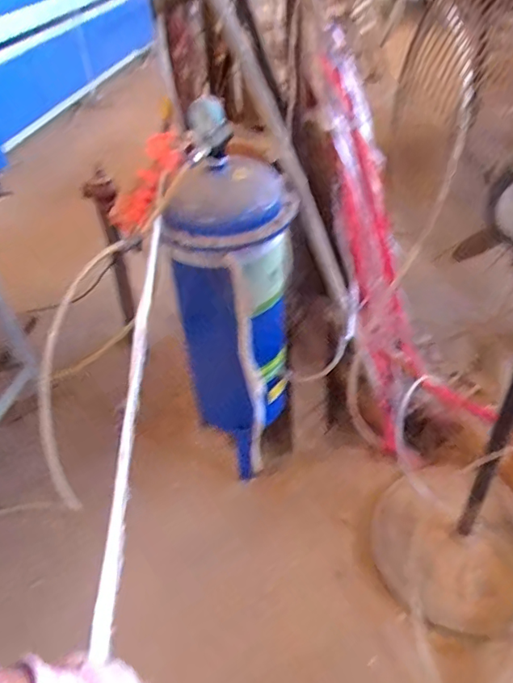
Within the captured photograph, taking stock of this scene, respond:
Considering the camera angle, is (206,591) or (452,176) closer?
(452,176)

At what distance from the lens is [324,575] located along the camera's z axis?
1.330 metres

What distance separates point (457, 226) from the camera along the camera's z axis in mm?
1122

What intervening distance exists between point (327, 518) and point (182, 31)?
4.062 feet

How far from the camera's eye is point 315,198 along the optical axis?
127.2 cm

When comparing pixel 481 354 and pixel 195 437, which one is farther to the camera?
pixel 481 354

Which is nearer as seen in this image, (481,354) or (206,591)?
(206,591)

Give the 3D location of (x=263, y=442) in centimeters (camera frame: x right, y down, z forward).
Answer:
(2.3, 31.3, 161.8)

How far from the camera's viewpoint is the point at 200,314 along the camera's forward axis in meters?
1.317

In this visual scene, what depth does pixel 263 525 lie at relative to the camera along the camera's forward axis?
1.443 meters

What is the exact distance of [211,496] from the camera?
4.931ft

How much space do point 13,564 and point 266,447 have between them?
30.12 inches

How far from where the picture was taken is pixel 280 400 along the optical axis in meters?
1.424

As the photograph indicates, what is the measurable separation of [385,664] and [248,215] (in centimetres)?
103.2

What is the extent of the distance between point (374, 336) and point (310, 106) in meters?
0.608

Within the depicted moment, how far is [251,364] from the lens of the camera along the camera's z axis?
123.9cm

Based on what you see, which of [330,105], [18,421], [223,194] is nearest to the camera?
[223,194]

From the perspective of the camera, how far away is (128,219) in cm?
126.6

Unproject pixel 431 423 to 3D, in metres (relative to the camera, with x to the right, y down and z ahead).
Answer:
(0.530, 0.249, 1.576)

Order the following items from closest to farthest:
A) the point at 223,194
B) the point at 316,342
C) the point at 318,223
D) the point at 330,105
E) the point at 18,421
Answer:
1. the point at 223,194
2. the point at 330,105
3. the point at 318,223
4. the point at 316,342
5. the point at 18,421

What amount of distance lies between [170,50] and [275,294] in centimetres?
56.0

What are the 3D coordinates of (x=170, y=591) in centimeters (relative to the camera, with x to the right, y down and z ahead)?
(-22.4, 65.3, 135.6)

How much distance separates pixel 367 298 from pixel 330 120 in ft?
1.542
